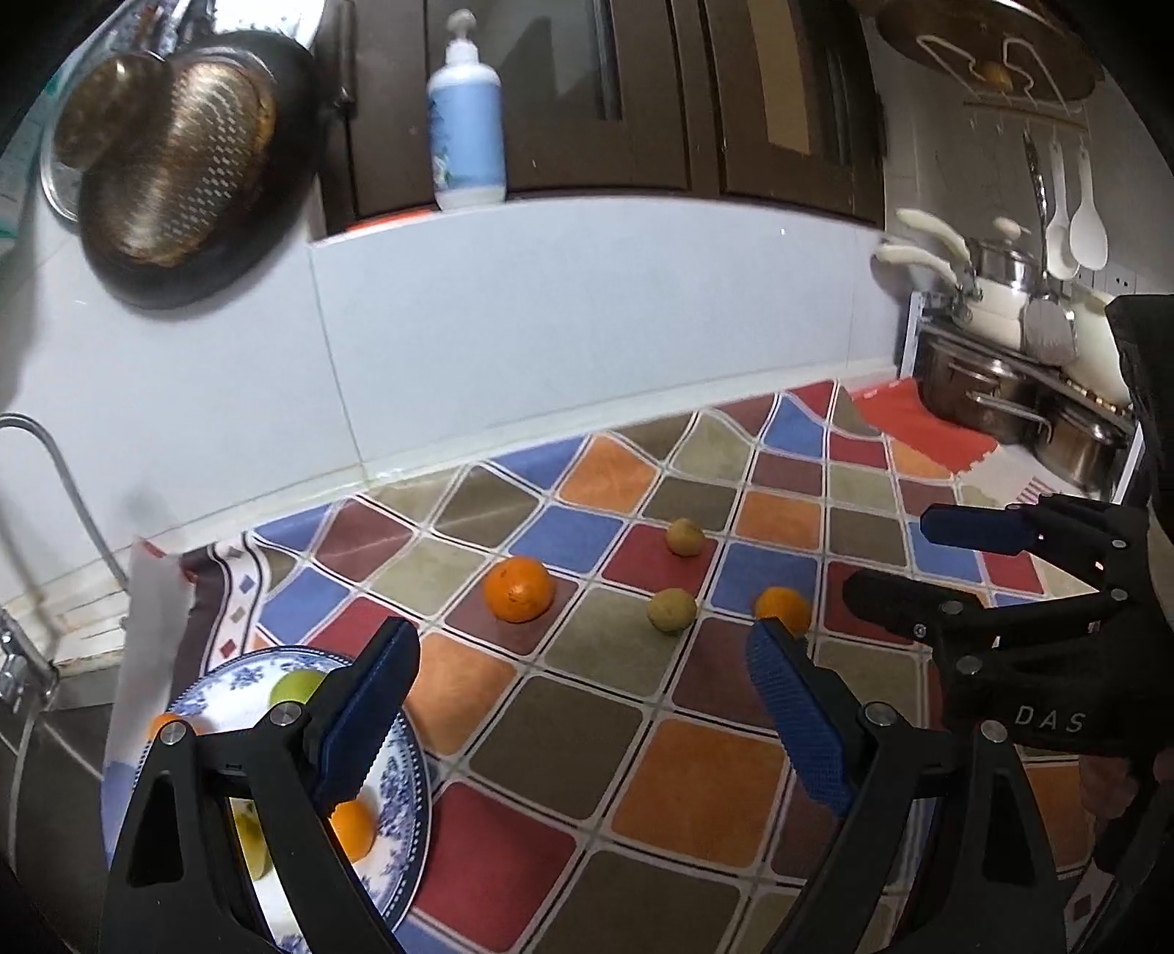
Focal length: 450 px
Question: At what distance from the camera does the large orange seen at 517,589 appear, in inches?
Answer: 10.2 inches.

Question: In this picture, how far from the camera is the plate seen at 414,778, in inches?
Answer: 6.8 inches.

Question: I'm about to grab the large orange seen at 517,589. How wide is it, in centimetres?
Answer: 4.3 centimetres.

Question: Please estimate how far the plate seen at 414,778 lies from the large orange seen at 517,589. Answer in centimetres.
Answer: 12.4 centimetres.

